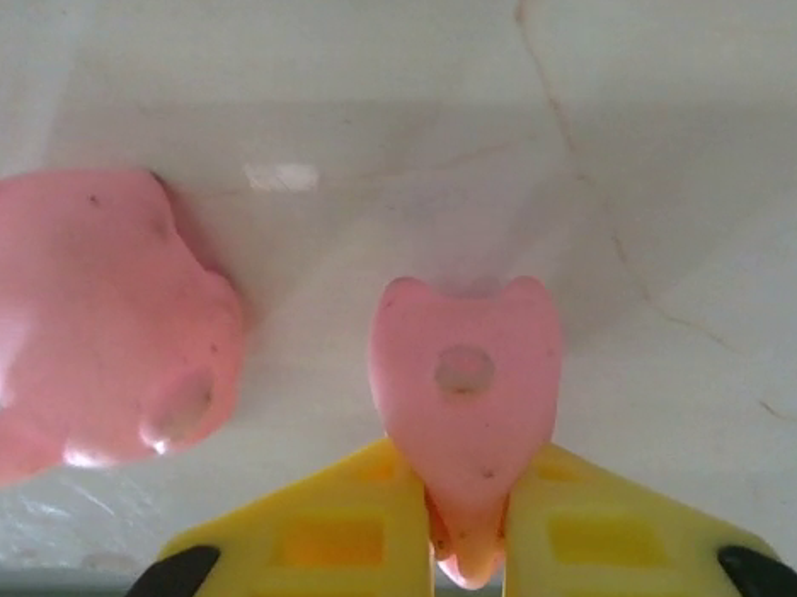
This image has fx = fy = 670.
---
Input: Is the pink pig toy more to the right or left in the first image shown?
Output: left
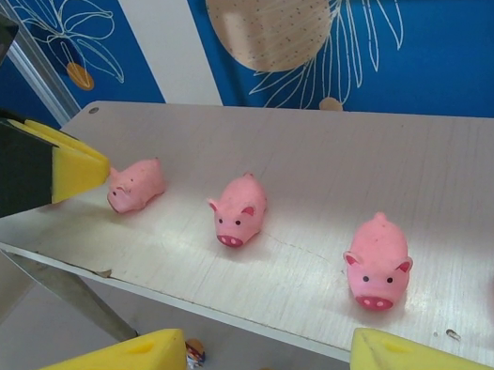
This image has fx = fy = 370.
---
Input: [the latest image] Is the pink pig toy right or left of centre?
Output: right
